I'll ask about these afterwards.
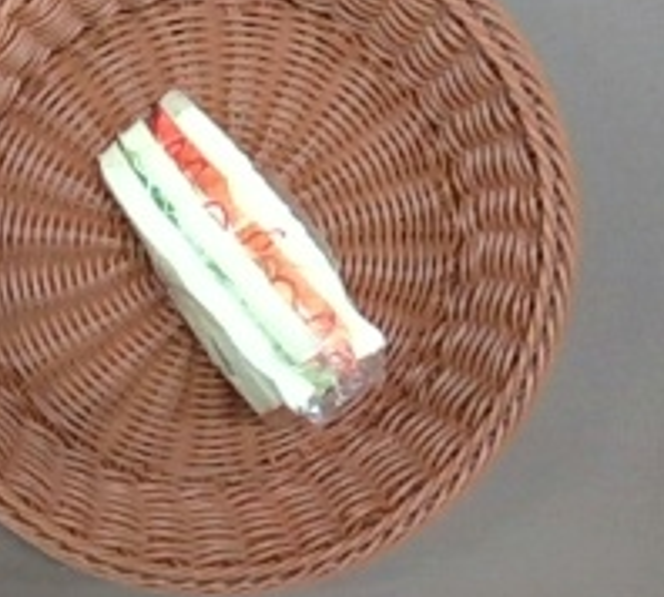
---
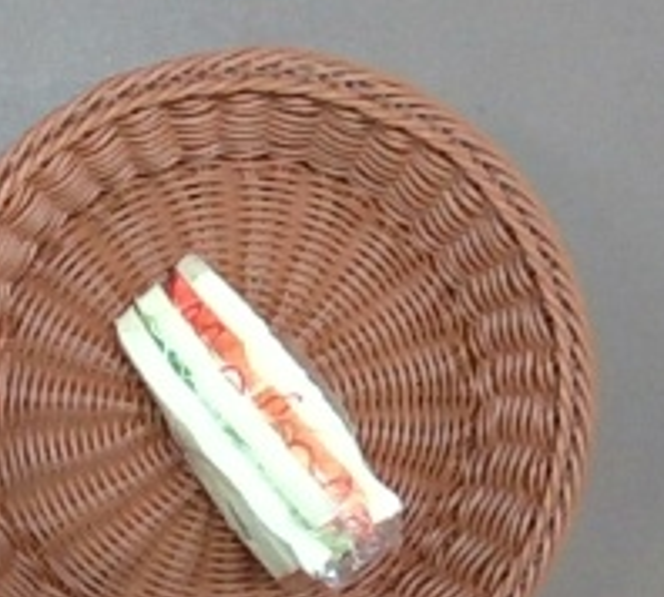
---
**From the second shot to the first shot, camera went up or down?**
down

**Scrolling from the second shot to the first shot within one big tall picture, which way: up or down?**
down

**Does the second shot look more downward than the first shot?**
no

